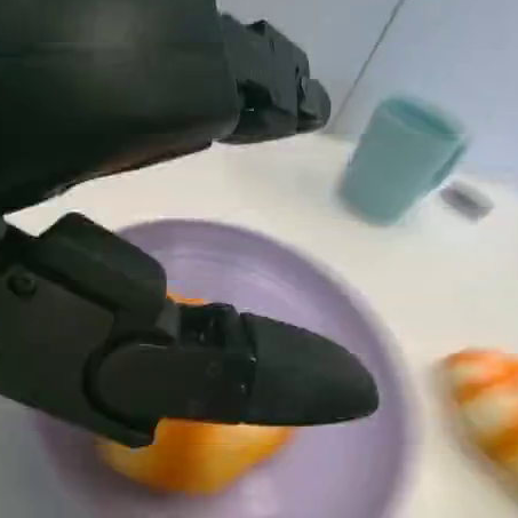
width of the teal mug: 10.6 cm
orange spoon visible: no
